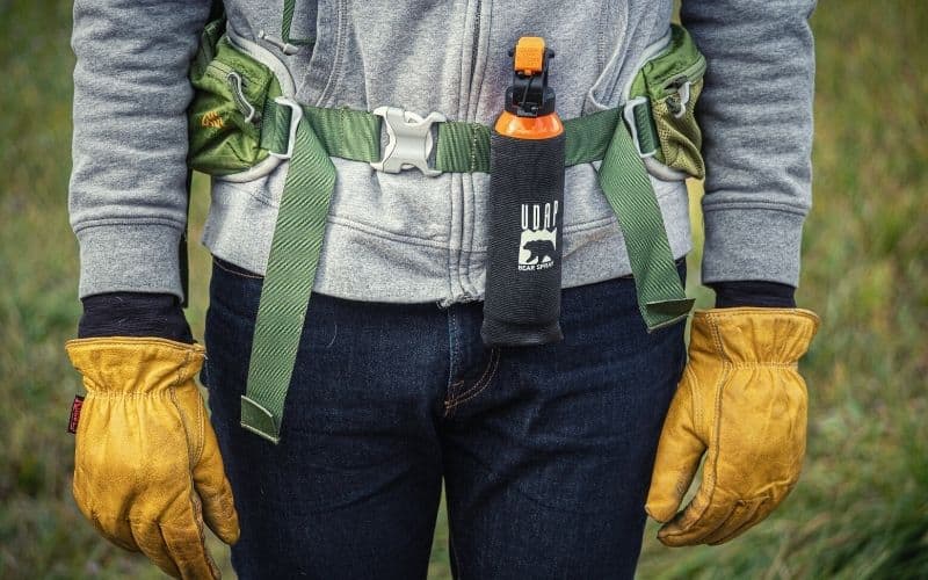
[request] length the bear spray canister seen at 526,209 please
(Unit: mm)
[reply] About 230 mm.
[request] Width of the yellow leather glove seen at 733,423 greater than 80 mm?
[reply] Yep.
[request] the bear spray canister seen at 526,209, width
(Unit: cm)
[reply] About 5.6 cm.
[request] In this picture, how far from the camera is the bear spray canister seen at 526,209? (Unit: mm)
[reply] About 1146 mm.
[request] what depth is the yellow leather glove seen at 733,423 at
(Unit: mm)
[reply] About 1261 mm.
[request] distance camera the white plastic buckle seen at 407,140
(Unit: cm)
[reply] About 115.7 cm.
